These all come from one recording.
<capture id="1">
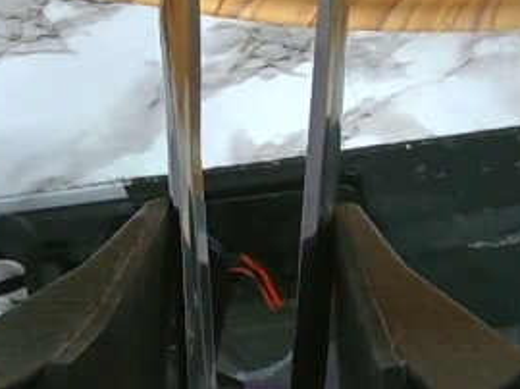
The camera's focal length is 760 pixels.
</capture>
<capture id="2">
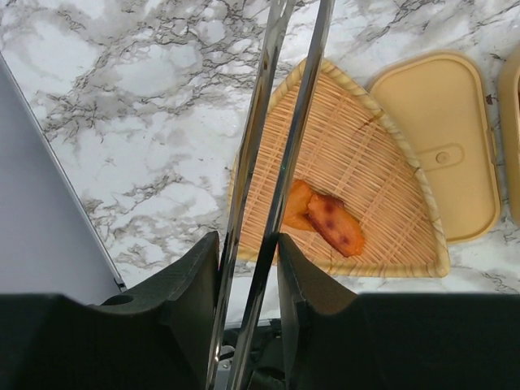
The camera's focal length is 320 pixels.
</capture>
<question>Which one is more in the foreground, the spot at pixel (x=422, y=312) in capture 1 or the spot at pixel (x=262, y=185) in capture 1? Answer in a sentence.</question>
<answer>Pretty sure it's the spot at pixel (x=422, y=312) in capture 1.</answer>
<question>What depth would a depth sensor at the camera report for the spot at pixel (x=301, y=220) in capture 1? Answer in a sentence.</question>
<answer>Its depth is about 35.5 centimetres.</answer>
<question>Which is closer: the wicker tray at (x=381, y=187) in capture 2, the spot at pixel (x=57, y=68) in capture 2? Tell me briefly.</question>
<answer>the wicker tray at (x=381, y=187) in capture 2</answer>
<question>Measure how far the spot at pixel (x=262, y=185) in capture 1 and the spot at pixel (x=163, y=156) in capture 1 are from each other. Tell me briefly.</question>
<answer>About 4.8 centimetres apart.</answer>
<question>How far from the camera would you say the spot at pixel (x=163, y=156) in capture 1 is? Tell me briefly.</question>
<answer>Estimated at 34.8 centimetres.</answer>
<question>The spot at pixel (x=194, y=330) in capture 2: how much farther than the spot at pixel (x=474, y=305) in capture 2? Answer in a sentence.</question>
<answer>My estimate is 4.7 centimetres.</answer>
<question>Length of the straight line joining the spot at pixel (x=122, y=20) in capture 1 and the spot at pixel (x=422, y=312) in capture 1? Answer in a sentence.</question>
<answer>The distance is about 24.0 centimetres.</answer>
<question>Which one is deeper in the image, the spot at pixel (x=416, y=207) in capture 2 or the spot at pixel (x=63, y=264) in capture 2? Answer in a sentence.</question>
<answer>The spot at pixel (x=63, y=264) in capture 2 is more distant.</answer>
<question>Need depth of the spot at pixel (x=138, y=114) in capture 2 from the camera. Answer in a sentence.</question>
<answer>The spot at pixel (x=138, y=114) in capture 2 sits about 38.8 centimetres away.</answer>
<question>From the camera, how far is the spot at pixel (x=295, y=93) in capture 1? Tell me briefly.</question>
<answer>Roughly 31.6 centimetres.</answer>
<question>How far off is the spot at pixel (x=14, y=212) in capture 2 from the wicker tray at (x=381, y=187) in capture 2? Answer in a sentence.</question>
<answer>My estimate is 47.6 centimetres.</answer>
